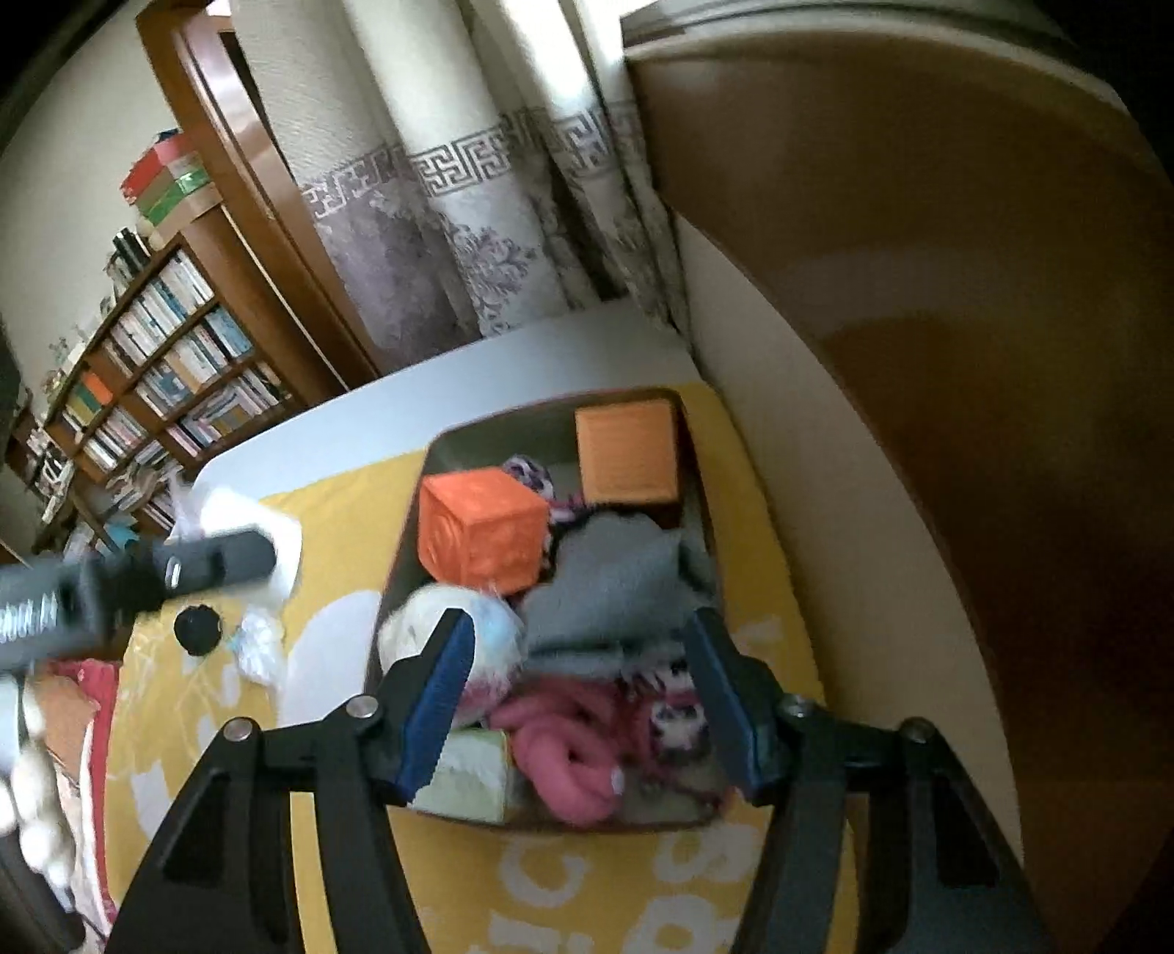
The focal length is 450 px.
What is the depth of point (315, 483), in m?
0.418
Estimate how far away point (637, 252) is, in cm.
29.9
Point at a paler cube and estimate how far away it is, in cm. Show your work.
Location: (628, 456)
Edges: (579, 458), (678, 449)
Size in the image = √((678 − 579)² + (458 − 449)²) = 99 px
Real size ≈ 5.4 cm
Distance = focal length × real size / size in the image = 450 × 5.4 / 99 = 24.5 cm
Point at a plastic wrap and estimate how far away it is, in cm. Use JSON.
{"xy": [257, 646], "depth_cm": 27.4}
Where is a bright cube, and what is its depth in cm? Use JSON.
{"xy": [481, 533], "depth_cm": 21.3}
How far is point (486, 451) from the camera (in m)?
0.318
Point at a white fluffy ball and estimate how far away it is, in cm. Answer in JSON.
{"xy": [493, 638], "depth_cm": 17.9}
